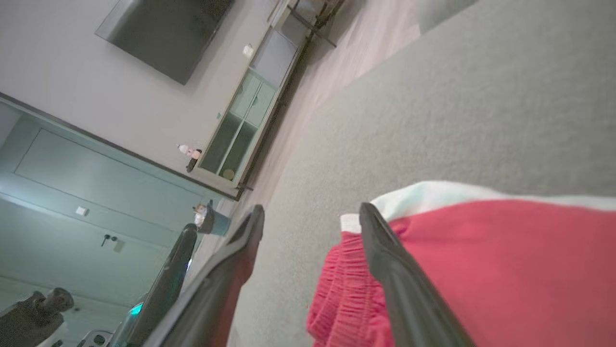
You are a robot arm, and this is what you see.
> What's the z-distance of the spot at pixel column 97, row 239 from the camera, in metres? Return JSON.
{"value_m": 2.398}
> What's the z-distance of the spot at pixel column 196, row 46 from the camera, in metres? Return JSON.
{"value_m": 2.106}
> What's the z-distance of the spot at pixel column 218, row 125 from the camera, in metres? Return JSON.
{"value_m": 2.079}
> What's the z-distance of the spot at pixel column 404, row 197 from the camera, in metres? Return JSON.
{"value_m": 0.129}
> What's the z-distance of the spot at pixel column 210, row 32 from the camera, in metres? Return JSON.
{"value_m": 2.161}
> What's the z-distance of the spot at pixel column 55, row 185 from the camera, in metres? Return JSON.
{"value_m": 2.149}
